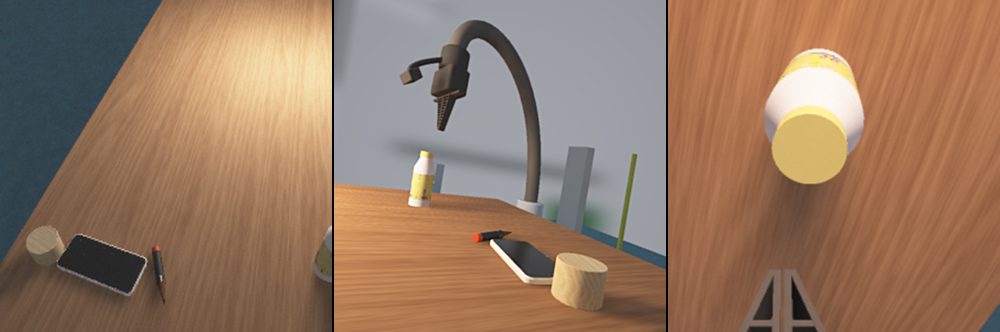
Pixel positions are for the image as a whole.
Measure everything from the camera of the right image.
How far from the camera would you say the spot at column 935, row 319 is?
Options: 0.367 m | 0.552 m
0.367 m
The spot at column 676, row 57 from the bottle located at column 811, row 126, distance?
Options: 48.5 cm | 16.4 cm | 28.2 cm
16.4 cm
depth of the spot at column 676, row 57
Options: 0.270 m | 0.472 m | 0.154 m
0.270 m
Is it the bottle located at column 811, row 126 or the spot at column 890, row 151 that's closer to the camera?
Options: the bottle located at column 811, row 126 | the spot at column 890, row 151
the bottle located at column 811, row 126
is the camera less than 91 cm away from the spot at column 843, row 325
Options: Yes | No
Yes
